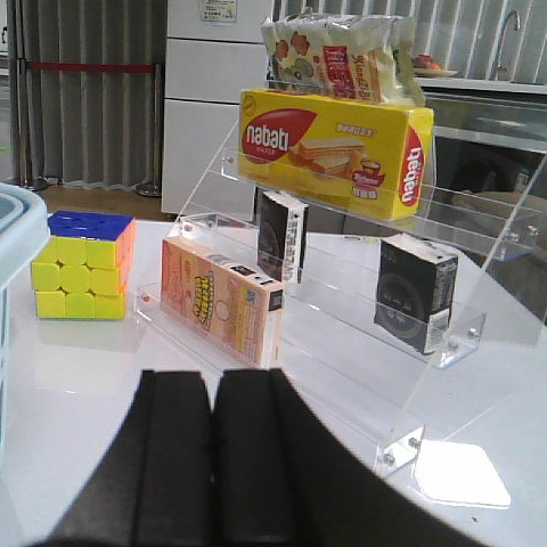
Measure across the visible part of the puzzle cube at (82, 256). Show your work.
Real span ≈ 11.9 cm
Opposite edges: (79, 318), (85, 212)
Span in the image = √((85 - 79)² + (318 - 212)²) = 106 px
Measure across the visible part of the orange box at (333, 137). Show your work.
Real span ≈ 8.8 cm
Opposite edges: (326, 200), (338, 101)
Span in the image = √((338 - 326)² + (200 - 101)²) = 100 px
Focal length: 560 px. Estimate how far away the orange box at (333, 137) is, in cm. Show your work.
Depth = focal length · real span / span in the image = 560 · 8.8 / 100 = 49.3 cm
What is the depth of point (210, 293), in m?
0.528
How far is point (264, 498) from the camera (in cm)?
8.0
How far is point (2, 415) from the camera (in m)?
0.352
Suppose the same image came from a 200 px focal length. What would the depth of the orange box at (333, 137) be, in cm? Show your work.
Depth = focal length · real span / span in the image = 200 · 8.8 / 100 = 17.6 cm
